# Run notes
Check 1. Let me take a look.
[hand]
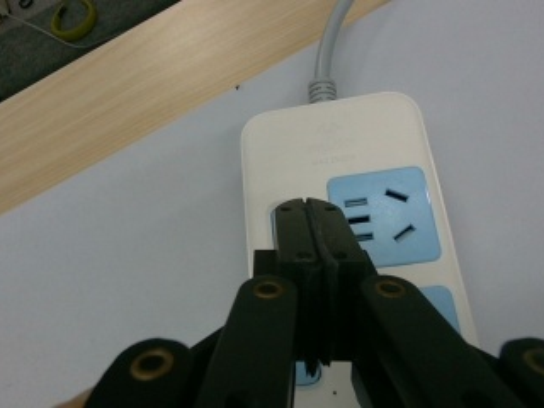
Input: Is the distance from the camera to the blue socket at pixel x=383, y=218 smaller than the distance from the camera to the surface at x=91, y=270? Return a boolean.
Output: true
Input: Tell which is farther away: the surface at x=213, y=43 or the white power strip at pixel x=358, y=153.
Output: the surface at x=213, y=43
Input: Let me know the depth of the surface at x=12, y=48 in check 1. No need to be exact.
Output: approx. 1.24 m
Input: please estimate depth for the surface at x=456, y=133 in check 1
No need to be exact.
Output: approx. 0.16 m
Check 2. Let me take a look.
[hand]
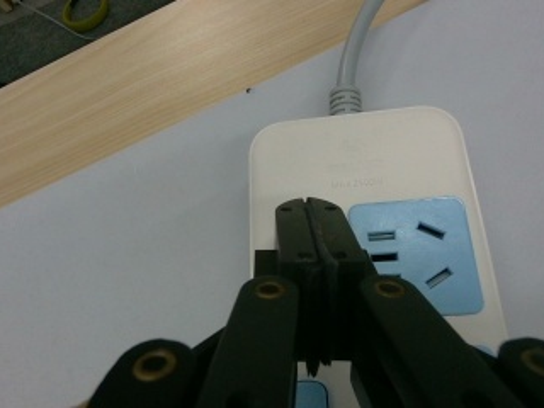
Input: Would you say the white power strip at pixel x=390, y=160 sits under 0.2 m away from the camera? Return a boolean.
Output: true
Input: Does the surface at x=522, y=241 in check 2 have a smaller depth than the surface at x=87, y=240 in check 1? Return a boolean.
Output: true
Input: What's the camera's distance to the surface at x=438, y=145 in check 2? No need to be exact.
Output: approx. 0.12 m
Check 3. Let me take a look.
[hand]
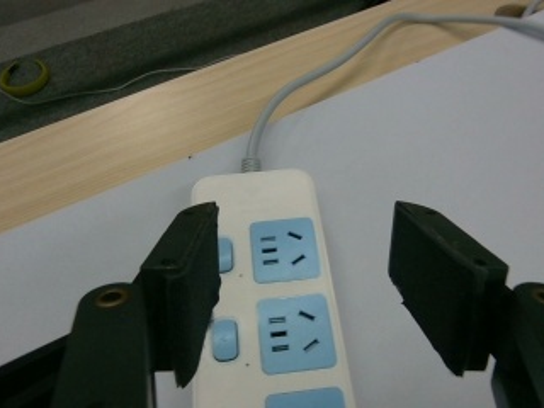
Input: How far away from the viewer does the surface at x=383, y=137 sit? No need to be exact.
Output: approx. 0.27 m
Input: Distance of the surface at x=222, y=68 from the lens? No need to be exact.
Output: approx. 0.33 m
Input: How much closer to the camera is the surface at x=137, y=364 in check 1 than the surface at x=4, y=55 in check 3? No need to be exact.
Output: 1.27 m
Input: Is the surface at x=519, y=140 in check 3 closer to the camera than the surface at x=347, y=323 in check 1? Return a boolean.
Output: false
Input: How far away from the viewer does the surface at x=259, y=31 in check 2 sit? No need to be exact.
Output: approx. 0.21 m
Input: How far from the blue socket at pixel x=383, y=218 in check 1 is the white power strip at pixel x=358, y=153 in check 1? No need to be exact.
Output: approx. 0.03 m
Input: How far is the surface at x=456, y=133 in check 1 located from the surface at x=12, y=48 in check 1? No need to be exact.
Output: approx. 1.52 m
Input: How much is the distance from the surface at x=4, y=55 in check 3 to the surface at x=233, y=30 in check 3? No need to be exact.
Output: approx. 0.83 m
